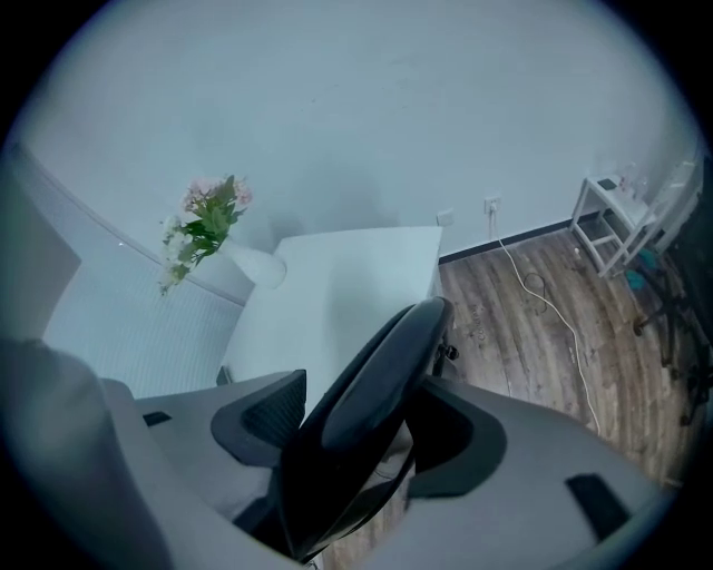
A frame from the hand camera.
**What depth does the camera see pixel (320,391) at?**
27 centimetres, roughly.

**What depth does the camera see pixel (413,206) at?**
71 centimetres, roughly.

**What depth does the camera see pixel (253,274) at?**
45 centimetres, roughly.

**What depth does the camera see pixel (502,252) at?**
89 centimetres, roughly.

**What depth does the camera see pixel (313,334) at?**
34 centimetres, roughly.

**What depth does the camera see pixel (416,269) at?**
29 centimetres, roughly.

